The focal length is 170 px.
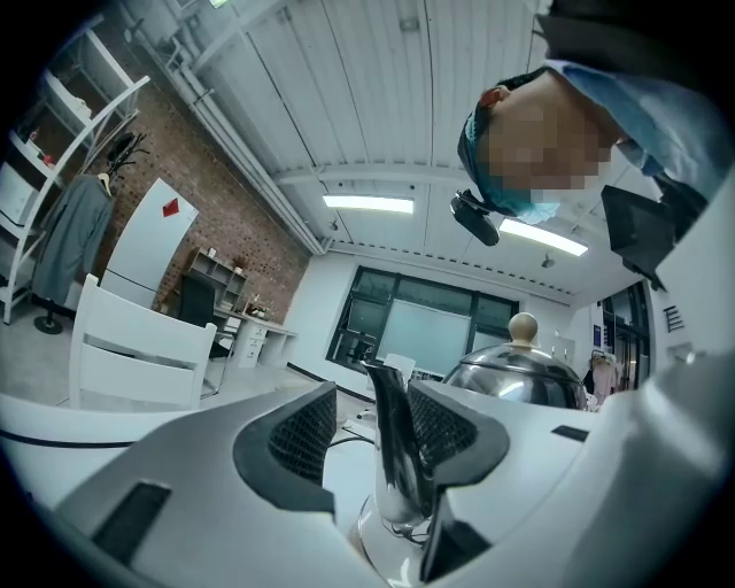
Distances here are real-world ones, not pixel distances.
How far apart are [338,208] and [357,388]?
123.49 inches

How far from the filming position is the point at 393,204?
185.2 cm

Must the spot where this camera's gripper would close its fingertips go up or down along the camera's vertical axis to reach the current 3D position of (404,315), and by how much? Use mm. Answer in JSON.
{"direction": "down", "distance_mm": 330}

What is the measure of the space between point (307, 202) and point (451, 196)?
235.1 cm

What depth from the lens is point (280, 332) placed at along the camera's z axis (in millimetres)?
2682

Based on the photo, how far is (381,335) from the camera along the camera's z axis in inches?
132.22

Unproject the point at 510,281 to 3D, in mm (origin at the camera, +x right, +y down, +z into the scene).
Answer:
(2657, -275, 2773)

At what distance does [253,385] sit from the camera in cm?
173.7

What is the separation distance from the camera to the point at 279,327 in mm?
2776

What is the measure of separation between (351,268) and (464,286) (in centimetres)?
235.7

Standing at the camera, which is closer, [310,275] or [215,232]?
[215,232]

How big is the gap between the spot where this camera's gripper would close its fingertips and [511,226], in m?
2.157

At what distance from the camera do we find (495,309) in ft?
10.162

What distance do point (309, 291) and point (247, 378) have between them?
2.110m

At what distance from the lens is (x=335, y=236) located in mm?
3617

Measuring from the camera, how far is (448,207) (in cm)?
201.0

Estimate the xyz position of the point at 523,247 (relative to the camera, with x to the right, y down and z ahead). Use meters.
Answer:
(2.279, -0.733, 2.052)

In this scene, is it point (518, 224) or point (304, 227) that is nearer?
point (518, 224)

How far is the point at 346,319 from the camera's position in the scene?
3612mm

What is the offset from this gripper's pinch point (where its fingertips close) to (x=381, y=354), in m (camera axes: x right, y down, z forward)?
(0.207, 1.076, 3.155)

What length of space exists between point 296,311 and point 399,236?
2.524 meters

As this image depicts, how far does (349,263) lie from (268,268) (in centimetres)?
162.9

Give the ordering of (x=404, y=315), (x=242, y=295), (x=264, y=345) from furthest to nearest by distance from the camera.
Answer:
(x=404, y=315)
(x=264, y=345)
(x=242, y=295)

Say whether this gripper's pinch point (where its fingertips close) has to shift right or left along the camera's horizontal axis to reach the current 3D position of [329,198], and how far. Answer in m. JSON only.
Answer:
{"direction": "left", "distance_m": 0.543}

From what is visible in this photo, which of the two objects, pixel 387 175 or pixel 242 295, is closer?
pixel 387 175

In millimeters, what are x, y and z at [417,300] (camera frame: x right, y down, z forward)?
(962, 83, 3498)

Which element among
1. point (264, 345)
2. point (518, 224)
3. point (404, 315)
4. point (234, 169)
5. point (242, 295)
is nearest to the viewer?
point (518, 224)
